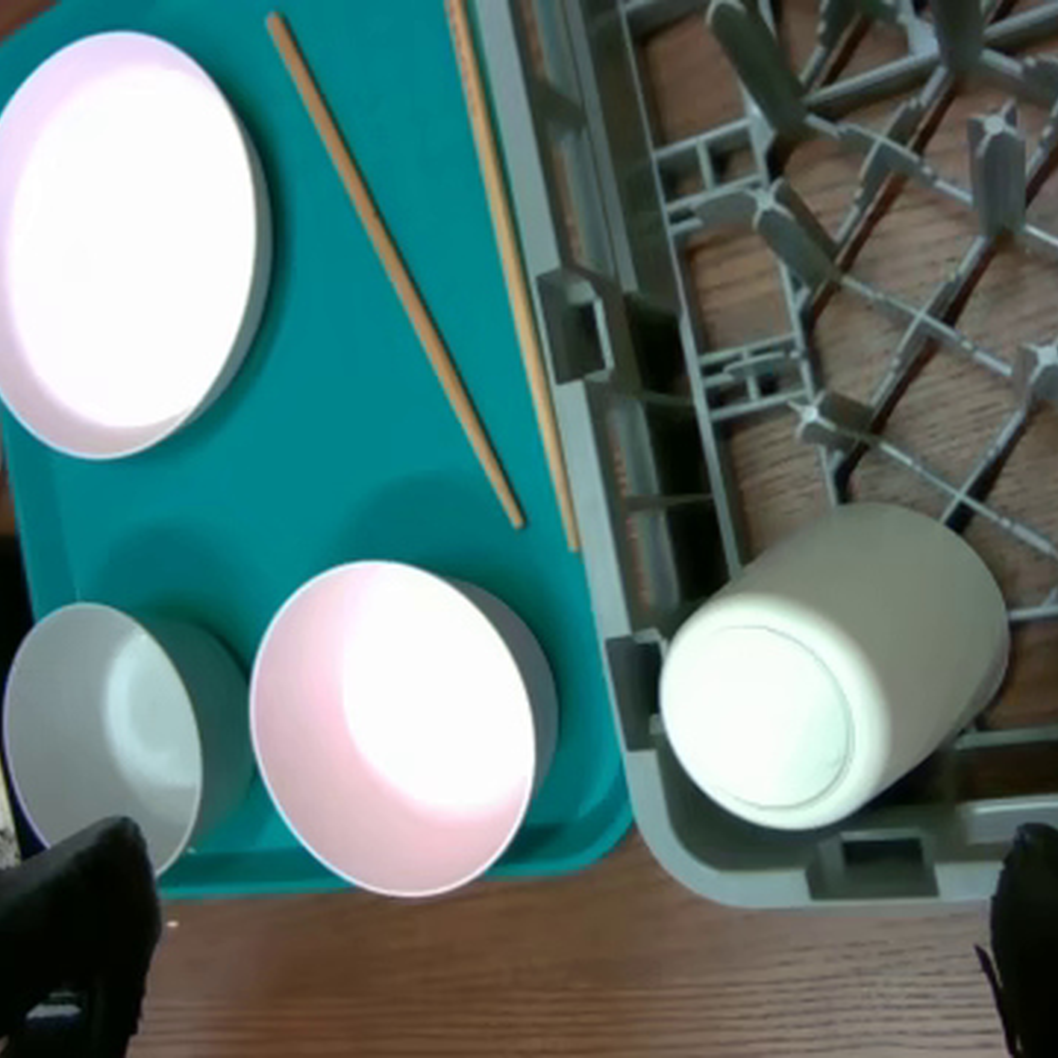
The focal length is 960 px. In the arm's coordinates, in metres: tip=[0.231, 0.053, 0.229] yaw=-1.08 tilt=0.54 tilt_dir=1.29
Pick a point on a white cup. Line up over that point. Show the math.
White cup: pixel (836, 662)
Spot straight below the gripper: (796, 656)
Offset right in the picture: about 0.008 m
Offset up in the picture: about -0.001 m
Picture right, in the arm's axes = (cos(yaw), sin(yaw)) = (cos(-1.08), sin(-1.08)) = (0.471, -0.882)
Picture up, in the arm's axes = (-sin(yaw), cos(yaw)) = (0.882, 0.471)
Move = offset right * picture right + offset up * picture up = 0.008 * (0.471, -0.882) + (-0.001) * (0.882, 0.471) = (0.003, -0.008) m
Goal = tip + move = (0.231, 0.053) + (0.003, -0.008) = (0.234, 0.045) m
Distance to move = sqrt(0.003^2 + (-0.008)^2) = 0.009 m
Lined up before moving (within 0.02 m)? 0.009 < 0.02, so yes
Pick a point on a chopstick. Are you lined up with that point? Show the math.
Chopstick: pixel (412, 307)
Spot straight below the gripper: (796, 656)
Offset right in the picture: about -0.172 m
Offset up in the picture: about 0.102 m
Picture right, in the arm's axes = (cos(yaw), sin(yaw)) = (cos(-1.08), sin(-1.08)) = (0.471, -0.882)
Picture up, in the arm's axes = (-sin(yaw), cos(yaw)) = (0.882, 0.471)
Move = offset right * picture right + offset up * picture up = -0.172 * (0.471, -0.882) + 0.102 * (0.882, 0.471) = (0.009, 0.200) m
Goal = tip + move = (0.231, 0.053) + (0.009, 0.200) = (0.240, 0.253) m
Distance to move = sqrt(0.009^2 + 0.200^2) = 0.200 m
Lined up (within 0.02 m)? 0.200 >= 0.02, so no
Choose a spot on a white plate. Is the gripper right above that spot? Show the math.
White plate: pixel (119, 221)
Spot straight below the gripper: (796, 656)
Offset right in the picture: about -0.334 m
Offset up in the picture: about 0.151 m
Picture right, in the arm's axes = (cos(yaw), sin(yaw)) = (cos(-1.08), sin(-1.08)) = (0.471, -0.882)
Picture up, in the arm's axes = (-sin(yaw), cos(yaw)) = (0.882, 0.471)
Move = offset right * picture right + offset up * picture up = -0.334 * (0.471, -0.882) + 0.151 * (0.882, 0.471) = (-0.024, 0.366) m
Goal = tip + move = (0.231, 0.053) + (-0.024, 0.366) = (0.207, 0.419) m
Distance to move = sqrt((-0.024)^2 + 0.366^2) = 0.367 m
Lined up (within 0.02 m)? 0.367 >= 0.02, so no
